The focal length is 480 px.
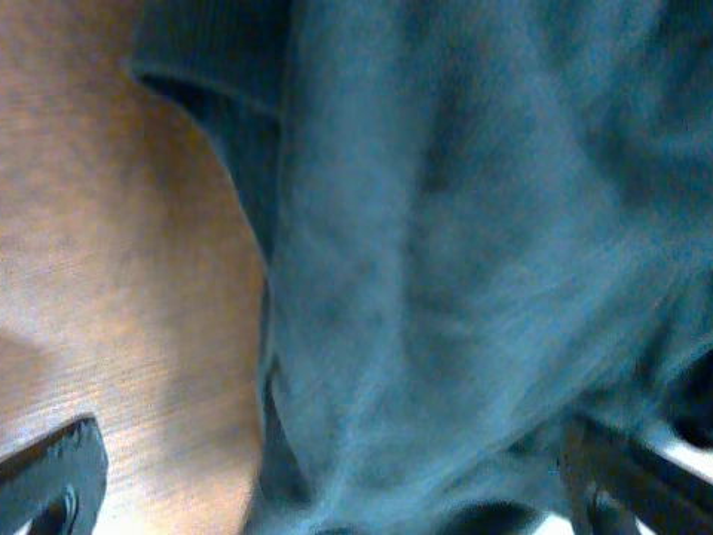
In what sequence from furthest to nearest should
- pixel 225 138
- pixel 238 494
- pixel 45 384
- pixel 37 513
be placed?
pixel 238 494
pixel 45 384
pixel 225 138
pixel 37 513

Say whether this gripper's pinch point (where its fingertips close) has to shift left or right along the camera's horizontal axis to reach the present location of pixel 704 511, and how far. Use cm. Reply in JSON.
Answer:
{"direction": "right", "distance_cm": 4.8}

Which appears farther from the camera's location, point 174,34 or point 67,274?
point 67,274

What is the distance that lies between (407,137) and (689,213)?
112 millimetres

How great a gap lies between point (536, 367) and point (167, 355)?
0.343 feet

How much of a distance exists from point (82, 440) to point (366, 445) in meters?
0.073

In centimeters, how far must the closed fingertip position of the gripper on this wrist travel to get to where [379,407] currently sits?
3.4

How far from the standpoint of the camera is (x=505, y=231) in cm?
10.7

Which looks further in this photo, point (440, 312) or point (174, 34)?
point (440, 312)

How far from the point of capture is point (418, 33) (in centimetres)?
8.8

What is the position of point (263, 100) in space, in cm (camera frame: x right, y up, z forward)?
(-1.8, 3.3, 9.4)

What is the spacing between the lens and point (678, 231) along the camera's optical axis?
0.495 ft

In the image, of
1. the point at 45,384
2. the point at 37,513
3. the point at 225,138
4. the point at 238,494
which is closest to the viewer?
the point at 37,513

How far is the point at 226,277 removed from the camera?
0.130 metres

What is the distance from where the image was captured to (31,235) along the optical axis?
4.21 inches

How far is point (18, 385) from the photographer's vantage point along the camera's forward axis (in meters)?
0.118

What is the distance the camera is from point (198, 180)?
11.7 cm

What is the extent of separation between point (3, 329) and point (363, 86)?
0.333ft

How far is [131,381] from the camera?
13.0 centimetres

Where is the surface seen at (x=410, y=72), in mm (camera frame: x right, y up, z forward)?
(10, 36, 90)

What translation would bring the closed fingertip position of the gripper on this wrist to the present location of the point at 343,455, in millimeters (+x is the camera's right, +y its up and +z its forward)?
(2, -16, 32)

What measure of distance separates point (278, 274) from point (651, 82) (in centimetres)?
12.4

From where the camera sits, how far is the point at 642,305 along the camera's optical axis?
15.4 centimetres

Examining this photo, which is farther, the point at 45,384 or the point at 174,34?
the point at 45,384

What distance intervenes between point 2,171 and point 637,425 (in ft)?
0.759

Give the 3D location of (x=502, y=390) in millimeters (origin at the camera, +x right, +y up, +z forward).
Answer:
(40, -34, 134)

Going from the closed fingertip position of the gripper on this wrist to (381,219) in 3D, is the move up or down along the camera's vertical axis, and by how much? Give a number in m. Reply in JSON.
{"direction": "up", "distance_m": 0.044}
